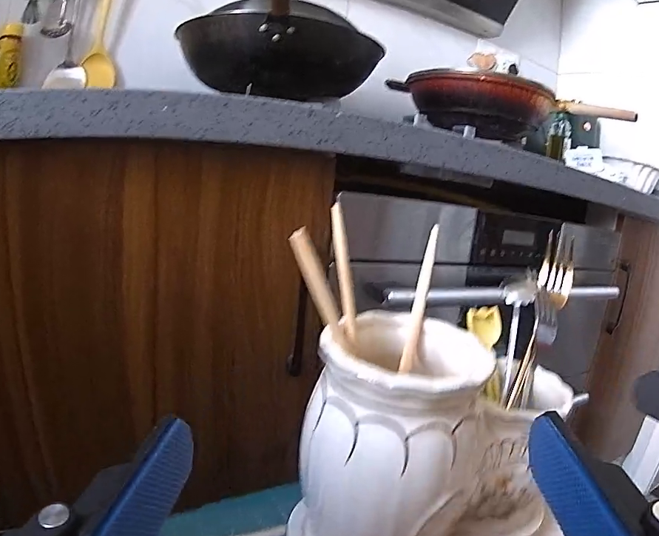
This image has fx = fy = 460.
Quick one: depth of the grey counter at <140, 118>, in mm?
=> I'd estimate 357 millimeters.
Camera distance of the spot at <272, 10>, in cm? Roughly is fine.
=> 52 centimeters.
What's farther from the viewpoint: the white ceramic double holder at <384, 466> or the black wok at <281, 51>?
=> Farther: the black wok
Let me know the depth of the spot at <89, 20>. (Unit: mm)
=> It's 744 millimeters away.
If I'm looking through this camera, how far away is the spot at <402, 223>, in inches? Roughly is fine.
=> 21 inches.
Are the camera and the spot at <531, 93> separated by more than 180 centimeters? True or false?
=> False
